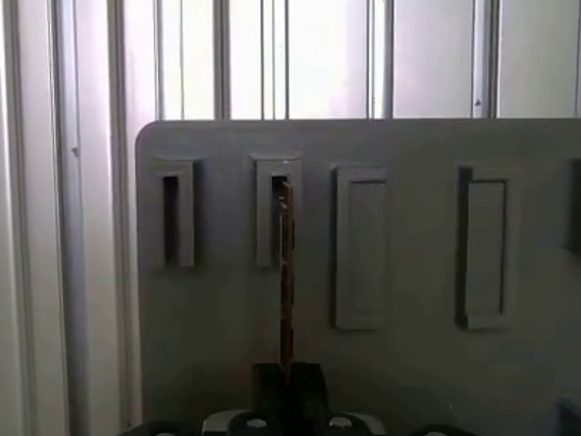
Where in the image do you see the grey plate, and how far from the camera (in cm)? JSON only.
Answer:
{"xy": [521, 362], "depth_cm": 22.1}

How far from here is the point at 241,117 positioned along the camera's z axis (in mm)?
211

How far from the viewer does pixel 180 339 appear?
0.210 metres

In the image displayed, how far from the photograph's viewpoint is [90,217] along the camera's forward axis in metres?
0.211

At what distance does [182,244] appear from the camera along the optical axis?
0.195 metres

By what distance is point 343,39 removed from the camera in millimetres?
212

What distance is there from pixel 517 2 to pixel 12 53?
0.191 metres

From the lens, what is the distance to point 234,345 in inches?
8.33

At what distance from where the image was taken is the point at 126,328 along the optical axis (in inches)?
8.49

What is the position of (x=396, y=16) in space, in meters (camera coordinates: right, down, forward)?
(0.039, -0.075, 0.212)

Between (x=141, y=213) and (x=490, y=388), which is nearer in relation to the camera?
(x=141, y=213)

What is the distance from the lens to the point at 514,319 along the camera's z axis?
0.716ft

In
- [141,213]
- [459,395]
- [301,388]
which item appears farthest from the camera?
[459,395]

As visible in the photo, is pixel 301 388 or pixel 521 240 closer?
pixel 301 388

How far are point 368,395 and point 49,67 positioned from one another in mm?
173

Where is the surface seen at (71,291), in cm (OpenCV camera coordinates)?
(-8.6, 2.9, 21.4)

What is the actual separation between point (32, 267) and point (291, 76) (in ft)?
0.407

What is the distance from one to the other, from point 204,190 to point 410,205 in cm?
7.5

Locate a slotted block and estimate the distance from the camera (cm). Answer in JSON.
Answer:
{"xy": [276, 211], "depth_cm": 20.0}
